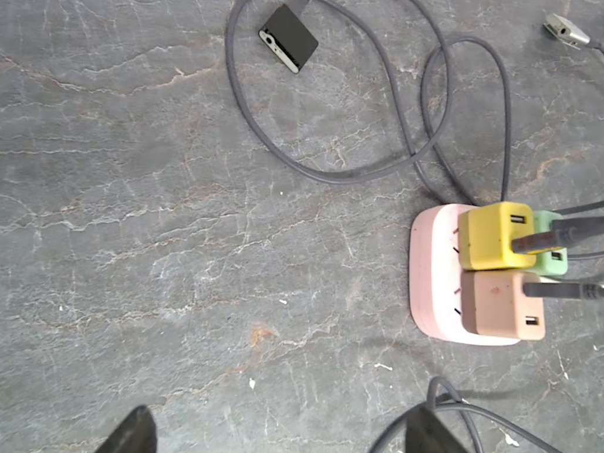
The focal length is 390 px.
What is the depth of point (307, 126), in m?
0.305
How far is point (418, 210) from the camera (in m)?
0.329
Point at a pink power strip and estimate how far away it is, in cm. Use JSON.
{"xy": [433, 252], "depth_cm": 29.3}
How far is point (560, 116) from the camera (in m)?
0.415
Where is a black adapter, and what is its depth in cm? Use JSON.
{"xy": [284, 34], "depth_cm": 29.4}
